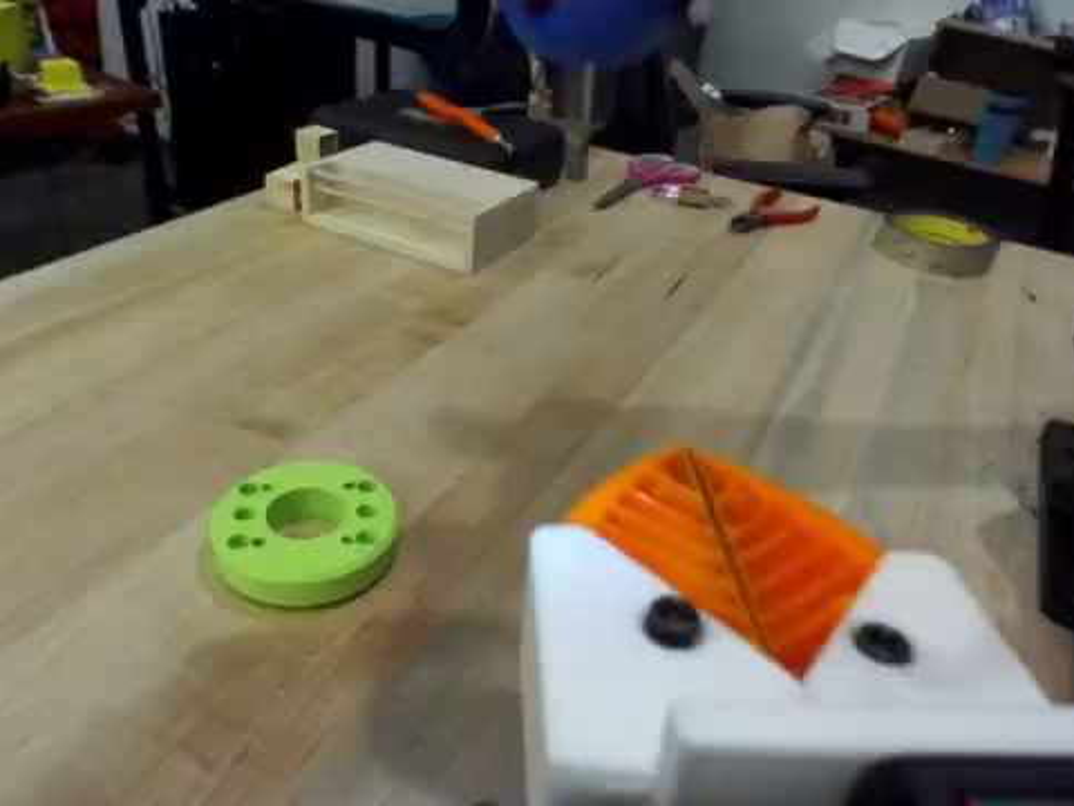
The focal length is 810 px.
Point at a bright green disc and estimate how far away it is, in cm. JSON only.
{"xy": [307, 516], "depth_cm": 40.9}
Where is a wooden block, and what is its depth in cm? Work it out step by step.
Pixel: (441, 211)
Edge pixels: (303, 176), (530, 235)
Size in the image = √((530 - 303)² + (235 - 176)²) = 235 px
True size ≈ 21.4 cm
Distance = focal length × true size / size in the image = 810 × 21.4 / 235 = 73.8 cm
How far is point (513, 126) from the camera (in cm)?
83.0
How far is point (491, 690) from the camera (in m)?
0.337
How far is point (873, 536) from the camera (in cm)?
43.5
